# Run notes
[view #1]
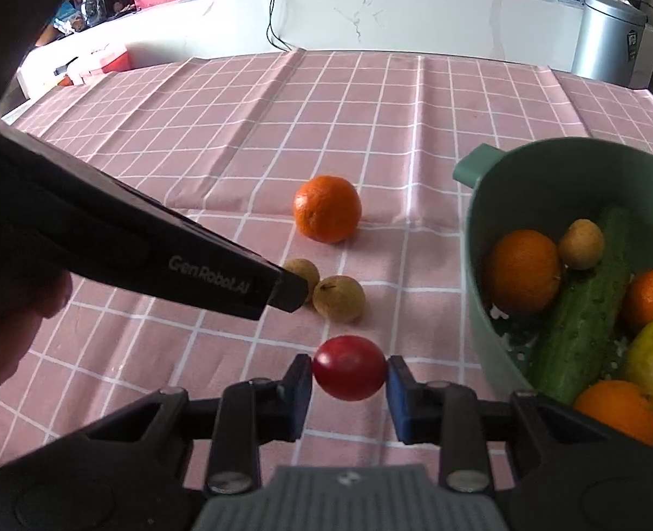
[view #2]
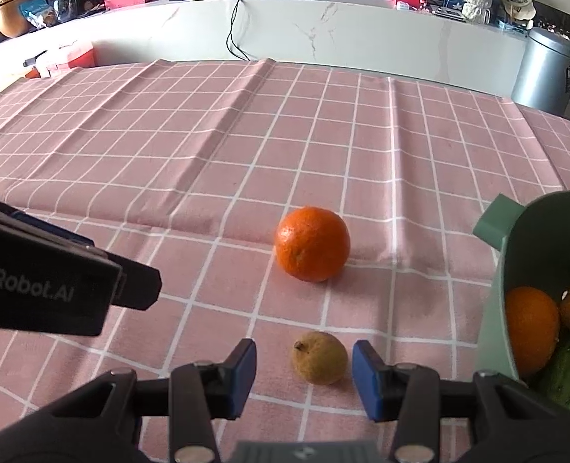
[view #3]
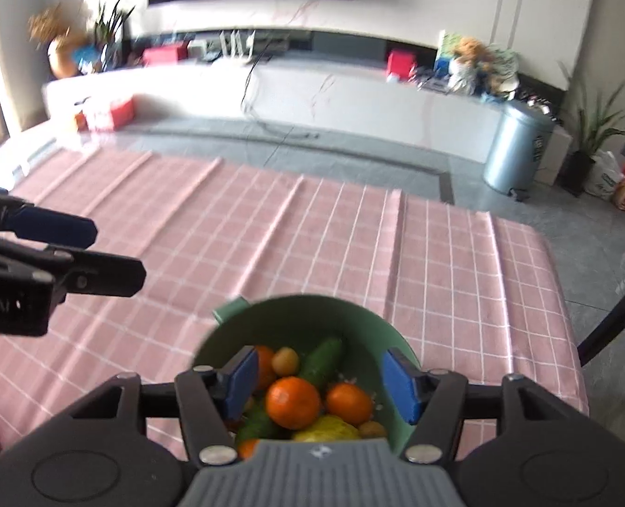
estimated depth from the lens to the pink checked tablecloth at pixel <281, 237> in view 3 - 50.0 centimeters
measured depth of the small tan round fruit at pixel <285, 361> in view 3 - 29.3 centimeters
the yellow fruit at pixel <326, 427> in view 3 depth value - 25.5 centimeters
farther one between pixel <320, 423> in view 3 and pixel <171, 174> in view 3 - pixel <171, 174> in view 3
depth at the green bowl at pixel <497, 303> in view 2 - 12.0 centimeters
